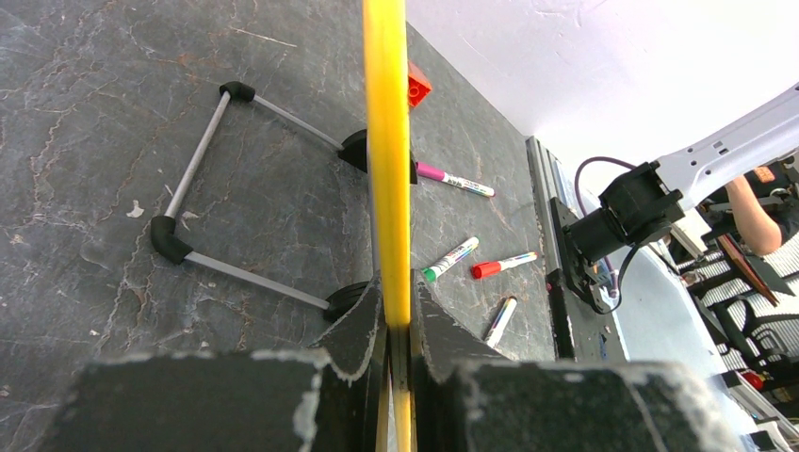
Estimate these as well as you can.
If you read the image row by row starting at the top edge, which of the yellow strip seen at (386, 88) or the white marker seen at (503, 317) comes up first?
The yellow strip.

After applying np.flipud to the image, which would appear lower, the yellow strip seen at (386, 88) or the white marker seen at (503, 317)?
The yellow strip.

